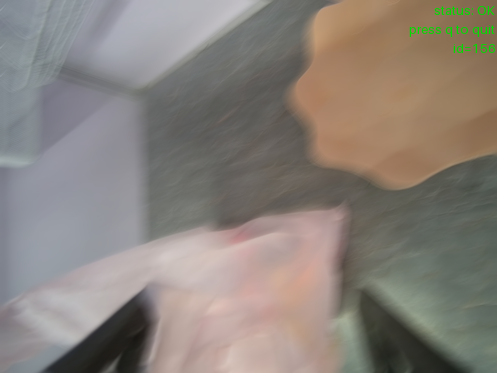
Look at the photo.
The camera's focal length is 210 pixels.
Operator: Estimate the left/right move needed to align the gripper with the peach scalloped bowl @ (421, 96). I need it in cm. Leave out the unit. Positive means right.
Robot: 20.6
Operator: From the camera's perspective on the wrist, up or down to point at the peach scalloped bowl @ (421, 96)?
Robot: up
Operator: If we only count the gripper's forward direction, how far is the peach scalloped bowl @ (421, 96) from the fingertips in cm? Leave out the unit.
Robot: 21.4
